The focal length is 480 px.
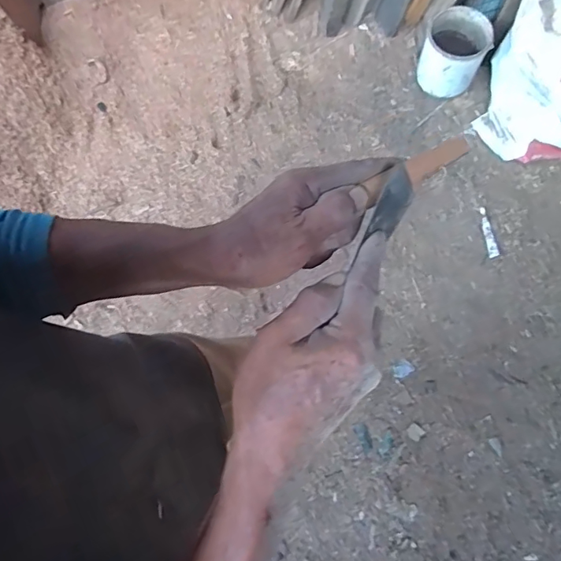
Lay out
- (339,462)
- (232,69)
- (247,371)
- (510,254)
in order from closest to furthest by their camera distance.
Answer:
1. (247,371)
2. (339,462)
3. (510,254)
4. (232,69)

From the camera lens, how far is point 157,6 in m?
1.583

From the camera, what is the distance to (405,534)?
126.2 cm

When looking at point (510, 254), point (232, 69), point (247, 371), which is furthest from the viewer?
point (232, 69)

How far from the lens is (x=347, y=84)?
5.024ft

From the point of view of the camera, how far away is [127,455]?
1.171ft

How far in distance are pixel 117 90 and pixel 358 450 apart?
132.9cm

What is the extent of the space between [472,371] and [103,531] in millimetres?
1260

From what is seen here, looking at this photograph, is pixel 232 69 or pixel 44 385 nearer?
pixel 44 385

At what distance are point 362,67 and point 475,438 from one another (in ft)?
3.843

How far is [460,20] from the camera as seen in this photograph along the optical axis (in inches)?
54.02

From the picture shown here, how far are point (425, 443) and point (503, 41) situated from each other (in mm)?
1168

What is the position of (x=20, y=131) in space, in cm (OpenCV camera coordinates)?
(-77.5, -44.2, 143.0)

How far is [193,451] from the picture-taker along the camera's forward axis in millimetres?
468

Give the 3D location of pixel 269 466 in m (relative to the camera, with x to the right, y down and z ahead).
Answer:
(-0.006, 0.105, 0.276)

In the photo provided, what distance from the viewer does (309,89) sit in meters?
1.532

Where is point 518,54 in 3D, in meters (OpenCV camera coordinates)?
(0.638, -0.606, 1.282)

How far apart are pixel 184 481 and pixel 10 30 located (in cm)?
144.5

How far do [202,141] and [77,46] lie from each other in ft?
1.825

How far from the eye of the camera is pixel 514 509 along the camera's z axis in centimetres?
127.6

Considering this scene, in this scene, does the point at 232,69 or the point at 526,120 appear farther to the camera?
the point at 232,69

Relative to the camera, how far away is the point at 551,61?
1.212 meters

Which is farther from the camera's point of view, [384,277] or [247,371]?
[384,277]
